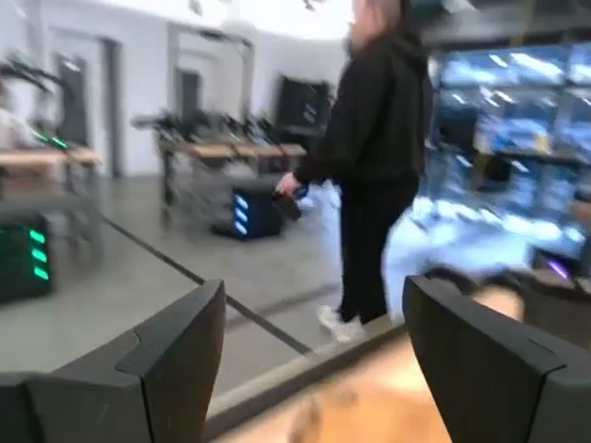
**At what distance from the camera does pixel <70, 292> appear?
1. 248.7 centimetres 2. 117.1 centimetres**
1

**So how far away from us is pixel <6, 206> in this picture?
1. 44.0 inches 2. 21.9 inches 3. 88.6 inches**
3

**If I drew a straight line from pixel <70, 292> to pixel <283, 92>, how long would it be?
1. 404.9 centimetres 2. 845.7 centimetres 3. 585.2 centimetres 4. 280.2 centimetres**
4

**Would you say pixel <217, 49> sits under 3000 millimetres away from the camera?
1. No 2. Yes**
1

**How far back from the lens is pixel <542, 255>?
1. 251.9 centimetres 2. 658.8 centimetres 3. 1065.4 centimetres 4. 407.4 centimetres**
1

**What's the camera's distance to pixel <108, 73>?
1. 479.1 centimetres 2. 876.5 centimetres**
1

